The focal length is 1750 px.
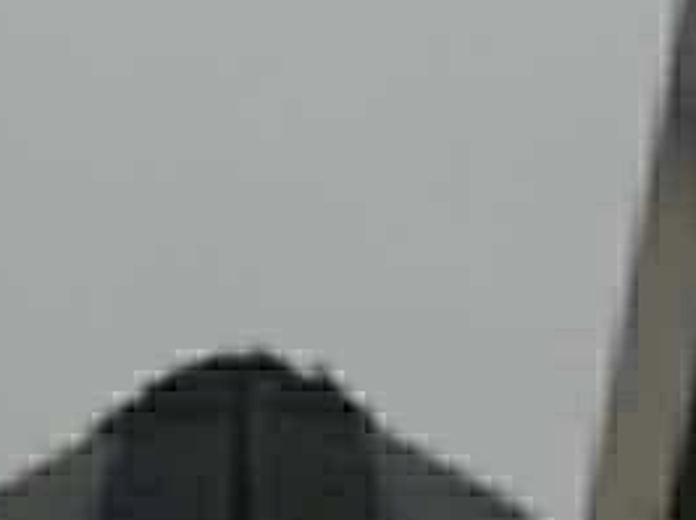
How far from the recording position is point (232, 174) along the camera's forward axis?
838mm

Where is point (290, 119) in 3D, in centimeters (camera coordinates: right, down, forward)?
(-2.6, -6.4, 79.9)

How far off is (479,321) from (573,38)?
0.13m

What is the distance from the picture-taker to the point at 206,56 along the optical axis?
0.83 m

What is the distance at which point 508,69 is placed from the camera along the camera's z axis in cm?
68.7

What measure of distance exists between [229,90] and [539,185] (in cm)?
18.9

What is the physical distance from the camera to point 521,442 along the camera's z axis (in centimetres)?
74.5

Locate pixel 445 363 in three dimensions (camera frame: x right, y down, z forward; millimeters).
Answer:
(41, 44, 746)

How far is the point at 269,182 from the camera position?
32.27 inches

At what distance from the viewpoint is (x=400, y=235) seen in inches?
29.84

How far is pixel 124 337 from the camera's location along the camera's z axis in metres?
0.94

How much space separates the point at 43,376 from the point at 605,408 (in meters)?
0.40

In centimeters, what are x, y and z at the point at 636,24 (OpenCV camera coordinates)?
(10.6, -8.6, 65.5)

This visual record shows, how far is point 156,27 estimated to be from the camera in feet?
2.82

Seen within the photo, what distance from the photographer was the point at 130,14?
871 millimetres

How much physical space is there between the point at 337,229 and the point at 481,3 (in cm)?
14.7

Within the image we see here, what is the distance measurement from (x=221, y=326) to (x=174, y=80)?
0.12m

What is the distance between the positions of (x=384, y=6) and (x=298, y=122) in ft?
0.27
